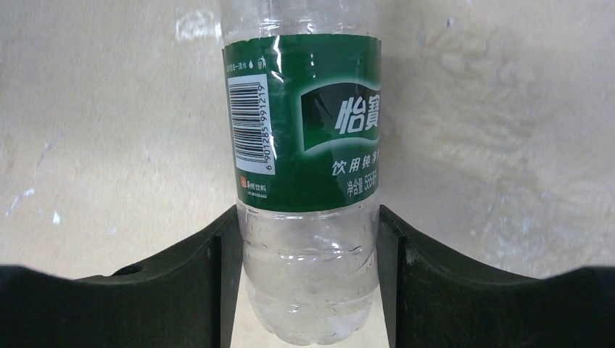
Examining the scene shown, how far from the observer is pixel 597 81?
0.477 feet

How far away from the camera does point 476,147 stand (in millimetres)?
160

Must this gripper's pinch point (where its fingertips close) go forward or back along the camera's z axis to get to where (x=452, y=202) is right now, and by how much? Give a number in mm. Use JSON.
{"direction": "forward", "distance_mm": 20}

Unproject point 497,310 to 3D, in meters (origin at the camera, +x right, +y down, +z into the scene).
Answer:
(0.030, 0.022, 0.051)

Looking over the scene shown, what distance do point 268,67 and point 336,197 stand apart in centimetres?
4.9

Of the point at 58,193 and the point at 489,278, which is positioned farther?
the point at 58,193

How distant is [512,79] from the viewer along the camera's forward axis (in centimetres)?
14.9

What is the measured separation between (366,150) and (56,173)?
18.9 cm

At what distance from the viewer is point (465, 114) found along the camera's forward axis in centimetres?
15.5

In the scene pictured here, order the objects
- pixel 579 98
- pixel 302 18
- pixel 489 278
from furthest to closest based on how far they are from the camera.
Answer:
pixel 579 98, pixel 302 18, pixel 489 278

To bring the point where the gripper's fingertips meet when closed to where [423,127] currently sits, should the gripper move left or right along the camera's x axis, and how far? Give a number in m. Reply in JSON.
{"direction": "right", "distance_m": 0.057}

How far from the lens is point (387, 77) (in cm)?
15.4

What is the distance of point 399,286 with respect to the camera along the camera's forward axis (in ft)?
0.341

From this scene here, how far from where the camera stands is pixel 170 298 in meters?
0.069

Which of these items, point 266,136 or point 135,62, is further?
point 135,62

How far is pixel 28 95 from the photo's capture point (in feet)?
0.567

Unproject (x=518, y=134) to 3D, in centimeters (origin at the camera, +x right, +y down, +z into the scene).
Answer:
(10.3, -2.2, 15.6)

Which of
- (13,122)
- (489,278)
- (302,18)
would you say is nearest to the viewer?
(489,278)

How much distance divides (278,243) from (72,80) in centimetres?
15.1

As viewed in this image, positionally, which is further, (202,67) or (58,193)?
(58,193)

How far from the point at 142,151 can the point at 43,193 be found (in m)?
0.076

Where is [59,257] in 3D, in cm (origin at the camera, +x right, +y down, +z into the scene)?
(-16.8, 5.2, 20.5)

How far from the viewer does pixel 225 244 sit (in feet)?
0.357

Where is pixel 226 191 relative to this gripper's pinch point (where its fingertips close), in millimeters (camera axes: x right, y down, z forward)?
(-48, -8, 30)

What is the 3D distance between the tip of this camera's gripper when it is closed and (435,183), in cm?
7.0

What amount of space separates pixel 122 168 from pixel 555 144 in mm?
236
